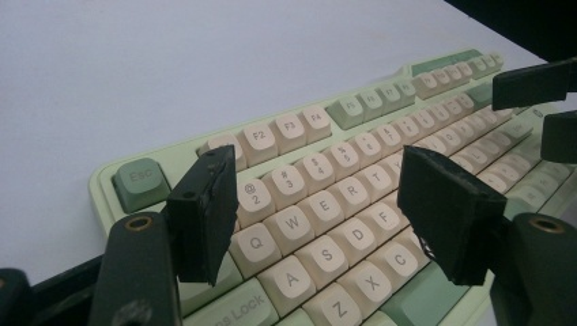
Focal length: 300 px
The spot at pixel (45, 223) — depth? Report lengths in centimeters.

13.5 cm

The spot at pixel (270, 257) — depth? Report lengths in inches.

4.6 in

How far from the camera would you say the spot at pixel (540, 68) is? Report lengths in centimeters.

18.0 cm

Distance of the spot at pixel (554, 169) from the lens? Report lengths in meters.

0.201 m

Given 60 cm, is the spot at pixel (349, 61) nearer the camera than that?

Yes

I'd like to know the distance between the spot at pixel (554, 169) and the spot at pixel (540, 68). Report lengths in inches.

2.8 in

